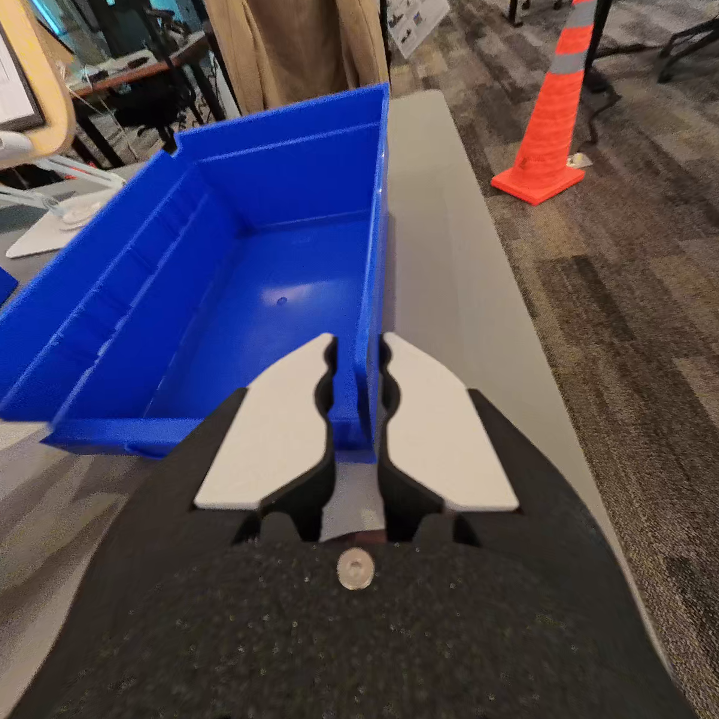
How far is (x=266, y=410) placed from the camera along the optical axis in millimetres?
86

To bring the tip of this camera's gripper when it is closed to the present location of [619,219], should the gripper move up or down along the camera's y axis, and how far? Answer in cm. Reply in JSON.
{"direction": "up", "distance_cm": 56.4}

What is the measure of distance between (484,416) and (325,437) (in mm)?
44

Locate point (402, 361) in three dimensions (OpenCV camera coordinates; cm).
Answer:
(1.5, 0.1, 10.6)

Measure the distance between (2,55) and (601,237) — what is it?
1612 millimetres

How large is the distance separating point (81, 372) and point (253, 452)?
204 mm

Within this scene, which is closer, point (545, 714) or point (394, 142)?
point (545, 714)

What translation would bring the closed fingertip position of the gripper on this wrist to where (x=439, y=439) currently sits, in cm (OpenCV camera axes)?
(2.1, 3.0, -6.6)

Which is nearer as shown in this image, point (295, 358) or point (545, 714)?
point (545, 714)

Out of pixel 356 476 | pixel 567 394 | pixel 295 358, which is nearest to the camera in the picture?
pixel 295 358

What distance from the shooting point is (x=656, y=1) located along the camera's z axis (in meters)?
2.444

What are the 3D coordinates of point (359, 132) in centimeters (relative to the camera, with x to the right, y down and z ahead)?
(0.0, -20.4, 27.1)

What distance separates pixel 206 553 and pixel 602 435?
1043 millimetres

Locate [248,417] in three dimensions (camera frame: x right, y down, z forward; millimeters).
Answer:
(-31, 16, 83)

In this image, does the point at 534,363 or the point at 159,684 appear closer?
the point at 159,684

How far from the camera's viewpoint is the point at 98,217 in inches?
8.70

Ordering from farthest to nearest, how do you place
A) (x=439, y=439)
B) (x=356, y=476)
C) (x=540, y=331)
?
(x=540, y=331), (x=356, y=476), (x=439, y=439)

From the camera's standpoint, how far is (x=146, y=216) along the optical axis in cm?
25.6

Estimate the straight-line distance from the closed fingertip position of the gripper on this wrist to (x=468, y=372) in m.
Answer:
0.098

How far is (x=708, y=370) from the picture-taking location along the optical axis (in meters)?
0.854

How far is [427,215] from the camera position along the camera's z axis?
0.311 m

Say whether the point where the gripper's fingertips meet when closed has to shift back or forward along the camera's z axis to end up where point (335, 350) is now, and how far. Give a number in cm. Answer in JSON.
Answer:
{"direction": "back", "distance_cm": 2.0}

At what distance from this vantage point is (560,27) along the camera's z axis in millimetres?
2591

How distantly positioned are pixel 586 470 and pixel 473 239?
0.207 meters

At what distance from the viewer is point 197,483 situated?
0.217 feet

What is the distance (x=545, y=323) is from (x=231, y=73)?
54.50 inches

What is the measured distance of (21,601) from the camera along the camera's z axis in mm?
181
